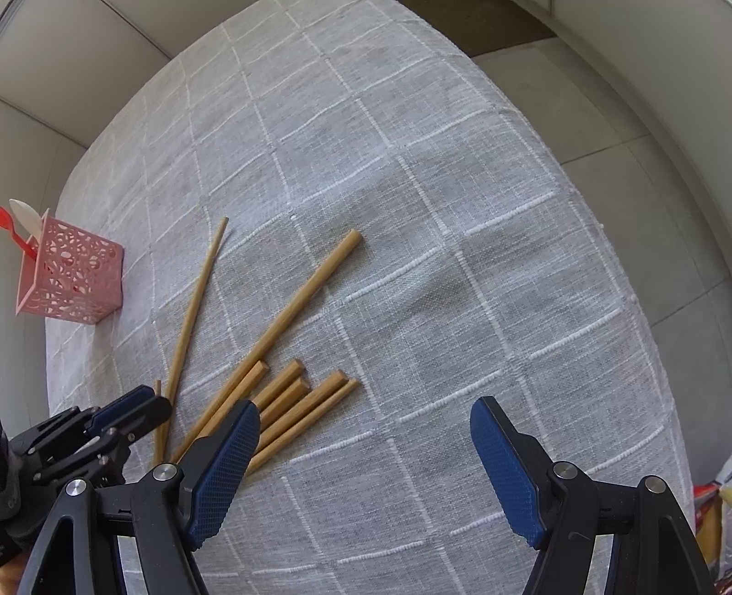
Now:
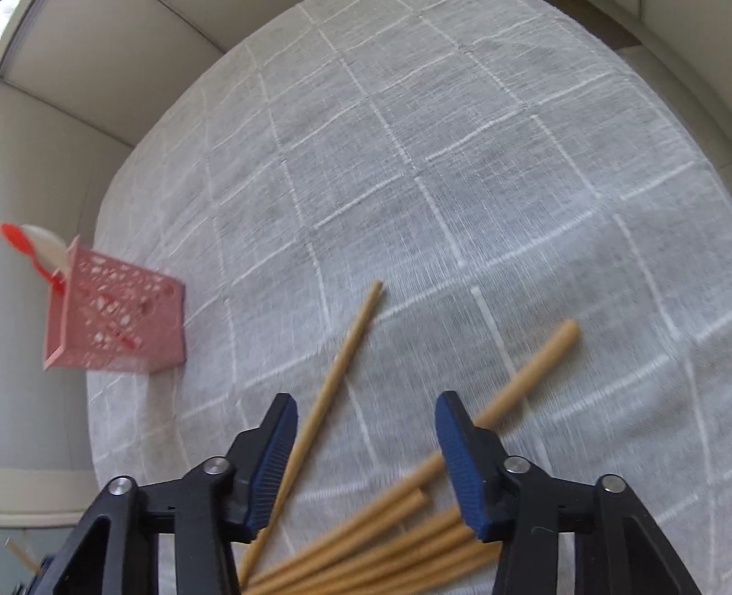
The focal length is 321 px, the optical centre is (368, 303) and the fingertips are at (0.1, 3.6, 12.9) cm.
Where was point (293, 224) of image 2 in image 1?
[196, 195]
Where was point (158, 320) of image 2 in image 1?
[103, 275]
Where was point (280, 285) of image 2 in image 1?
[185, 237]
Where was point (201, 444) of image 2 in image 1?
[130, 364]
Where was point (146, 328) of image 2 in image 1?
[94, 281]
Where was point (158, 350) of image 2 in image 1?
[103, 297]
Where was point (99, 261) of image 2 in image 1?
[62, 228]
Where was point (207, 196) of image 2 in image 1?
[142, 182]
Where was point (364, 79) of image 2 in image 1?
[254, 87]
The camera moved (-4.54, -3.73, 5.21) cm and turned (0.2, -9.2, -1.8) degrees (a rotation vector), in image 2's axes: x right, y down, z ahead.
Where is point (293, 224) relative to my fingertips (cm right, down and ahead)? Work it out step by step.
Same point in image 1: (196, 195)
Lens distortion: too large to triangulate
Depth by eye ~ 14.2 cm
Right of the camera ~ -3.5 cm
Down from the camera ~ -3.6 cm
Offset = (right, down, depth) - fingertips = (-3.5, -3.6, 14.2) - (0.1, 3.6, 12.9) = (-3.6, -7.2, 1.3) cm
Between the fingers? no
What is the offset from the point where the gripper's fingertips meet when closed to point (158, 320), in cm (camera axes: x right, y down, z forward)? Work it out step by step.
Same point in image 1: (103, 275)
Lens distortion: too large to triangulate
Depth by eye ~ 16.9 cm
Right of the camera ~ -13.1 cm
Down from the camera ~ 1.1 cm
Offset = (right, down, depth) - fingertips = (-13.1, 1.1, 16.9) - (0.1, 3.6, 12.9) = (-13.2, -2.5, 4.0) cm
Between the fingers? no
